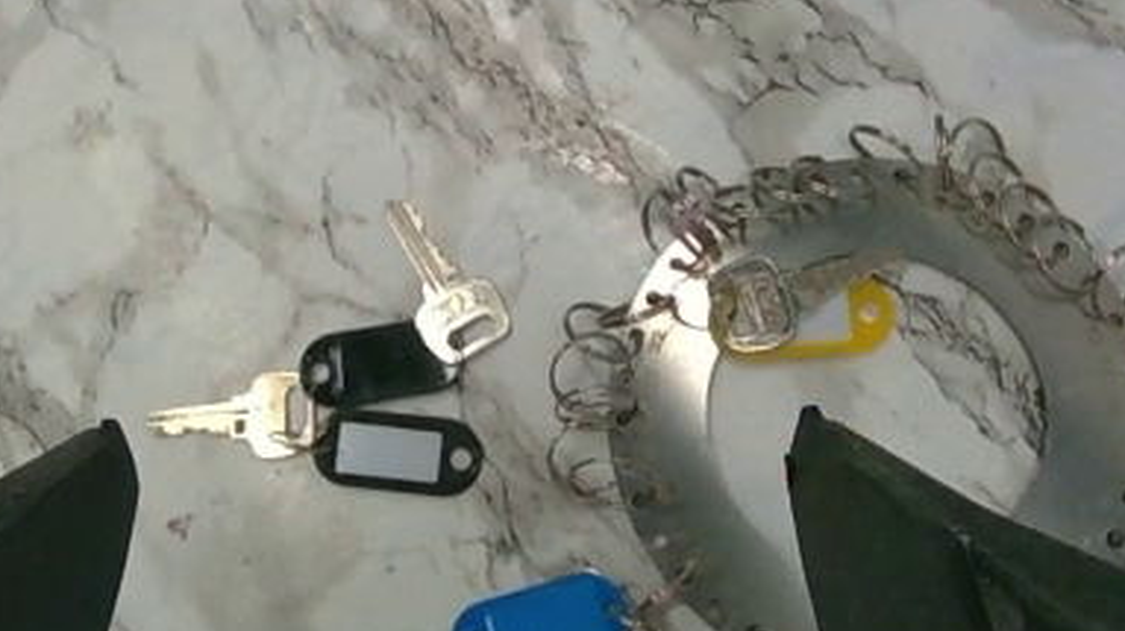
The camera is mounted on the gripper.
> The black tag at <368, 447> is fixed in place; which horizontal direction should the blue tag at <559, 623> be shifted to reach it?
left
> is a 5 centimetres opening between the fingers wide enough for the black tag at <368, 447>?
yes
> To get to the black tag at <368, 447>, does the blue tag at <559, 623> need to travel up or down in the frame?
up
> To head to the blue tag at <559, 623>, should the key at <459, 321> move down or up in the image?
down
